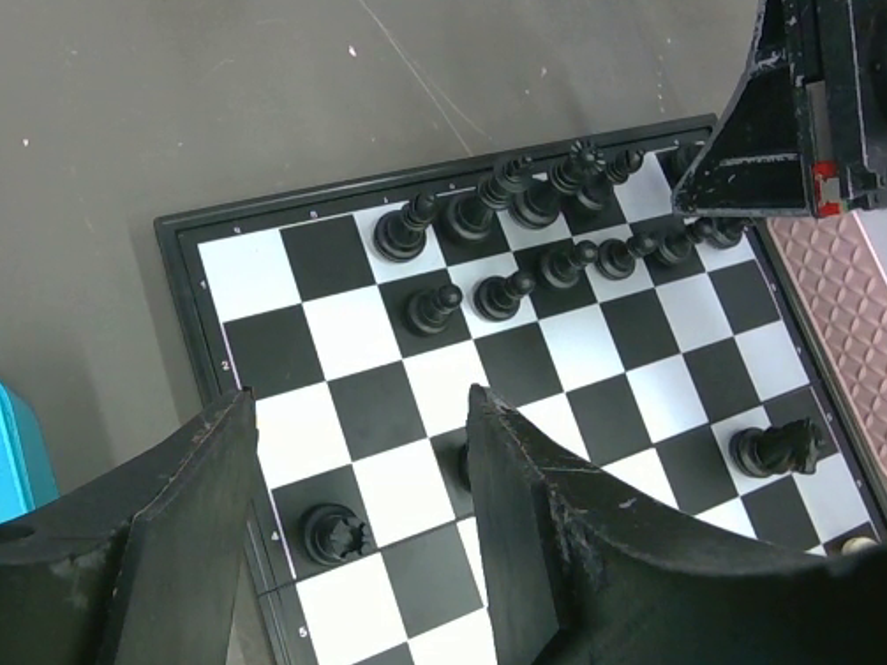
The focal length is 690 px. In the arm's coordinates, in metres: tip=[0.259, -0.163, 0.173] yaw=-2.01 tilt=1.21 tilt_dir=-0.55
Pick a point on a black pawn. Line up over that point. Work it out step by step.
Black pawn: at (402, 228)
Spot straight below the gripper: (270, 471)
Gap right in the image ≈ 0.051 m
Gap up in the image ≈ 0.103 m
Image right, in the arm's axes = (cos(yaw), sin(yaw)) = (cos(-2.01), sin(-2.01)) = (-0.425, -0.905)
Image up, in the arm's axes = (-sin(yaw), cos(yaw)) = (0.905, -0.425)
Move = gap right × image right + gap up × image up = 0.051 × (-0.425, -0.905) + 0.103 × (0.905, -0.425) = (0.072, -0.090) m
Target = tip + move = (0.259, -0.163) + (0.072, -0.090) = (0.331, -0.253) m
Length of the move = √(0.072² + (-0.090)²) = 0.115 m
Lined up to begin with (within 0.02 m)? 0.115 ≥ 0.02, so no
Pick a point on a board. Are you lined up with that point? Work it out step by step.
Board: at (641, 369)
Spot straight below the gripper: (270, 471)
Gap right in the image ≈ 0.177 m
Gap up in the image ≈ 0.052 m
Image right, in the arm's axes = (cos(yaw), sin(yaw)) = (cos(-2.01), sin(-2.01)) = (-0.425, -0.905)
Image up, in the arm's axes = (-sin(yaw), cos(yaw)) = (0.905, -0.425)
Move = gap right × image right + gap up × image up = 0.177 × (-0.425, -0.905) + 0.052 × (0.905, -0.425) = (-0.028, -0.182) m
Target = tip + move = (0.259, -0.163) + (-0.028, -0.182) = (0.231, -0.345) m
Length of the move = √((-0.028)² + (-0.182)²) = 0.184 m
Lined up (within 0.02 m)? 0.184 ≥ 0.02, so no
